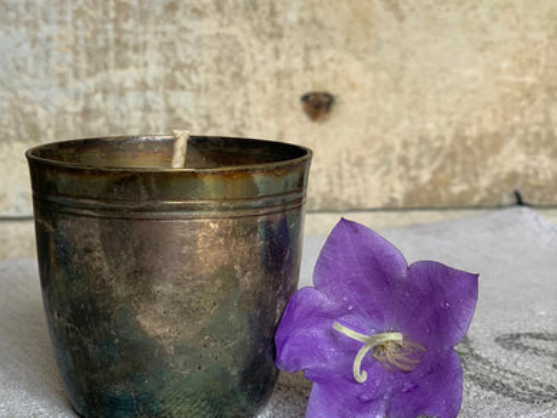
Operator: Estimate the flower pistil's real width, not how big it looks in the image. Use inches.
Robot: 0.5 inches
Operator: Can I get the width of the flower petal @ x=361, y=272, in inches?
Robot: 0.8 inches
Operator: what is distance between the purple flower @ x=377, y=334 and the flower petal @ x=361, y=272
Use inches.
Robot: 0.6 inches
